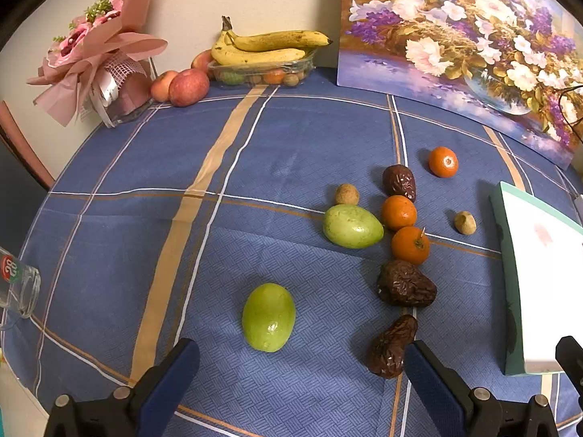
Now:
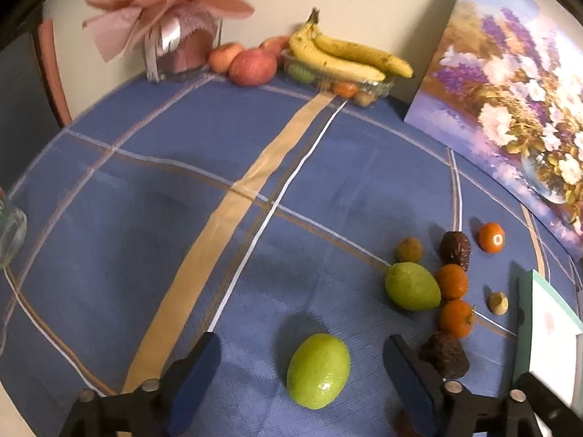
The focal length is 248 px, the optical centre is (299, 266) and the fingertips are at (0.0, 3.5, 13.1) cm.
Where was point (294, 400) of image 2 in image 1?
[254, 347]
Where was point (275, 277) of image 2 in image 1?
[228, 251]
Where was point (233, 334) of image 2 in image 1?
[202, 305]
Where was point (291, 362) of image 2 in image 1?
[243, 314]
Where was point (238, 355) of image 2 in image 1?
[208, 320]
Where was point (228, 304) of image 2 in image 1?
[195, 283]
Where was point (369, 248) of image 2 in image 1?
[308, 205]
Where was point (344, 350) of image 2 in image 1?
[281, 292]
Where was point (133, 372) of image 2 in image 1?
[136, 354]
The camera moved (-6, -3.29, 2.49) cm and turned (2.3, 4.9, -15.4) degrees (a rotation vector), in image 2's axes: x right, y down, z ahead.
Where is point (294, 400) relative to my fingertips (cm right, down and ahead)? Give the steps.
Same point in image 1: (254, 347)
Lens distortion: noticeable, but triangulation still works here
Corrected for the turn = (254, 347) rotated by (-2.3, -4.9, 15.4) degrees = (209, 342)
Shift in x = 209 - 294 = -85 px
Pixels from centre = 209 - 299 = -90 px
Depth = (focal length * move right - pixels from centre * move ahead) / shift = (248 * (-6) - (-90) * 2.49) / (-85) = (-1488 - (-224.1)) / (-85) = -1263.9 / (-85) = 14.9 cm
Right of the camera: about -0.3 cm
Down from the camera: about 9.0 cm
From the fingertips = (right, down, depth) - fingertips = (-0.3, 9.0, 14.9) - (0.0, 3.5, 13.1) = (-0.3, 5.5, 1.8) cm
Would the fingertips close on that exact spot? no
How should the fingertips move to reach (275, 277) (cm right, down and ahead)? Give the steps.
Same point in image 1: (228, 251)
Lens distortion: small
Corrected for the turn = (228, 251) rotated by (-2.3, -4.9, 15.4) degrees = (210, 239)
Shift in x = 210 - 275 = -65 px
Pixels from centre = 210 - 299 = -89 px
Depth = (focal length * move right - pixels from centre * move ahead) / shift = (248 * (-6) - (-89) * 2.49) / (-65) = (-1488 - (-221.61)) / (-65) = -1266.39 / (-65) = 19.5 cm
Right of the camera = (x - centre x) * depth / focal length = (275 - 299) * 19.5 / 248 = -1.9 cm
Down from the camera = (y - centre y) * depth / focal length = (277 - 266) * 19.5 / 248 = 0.9 cm
From the fingertips = (right, down, depth) - fingertips = (-1.9, 0.9, 19.5) - (0.0, 3.5, 13.1) = (-1.9, -2.6, 6.4) cm
Would the fingertips close on that exact spot? no
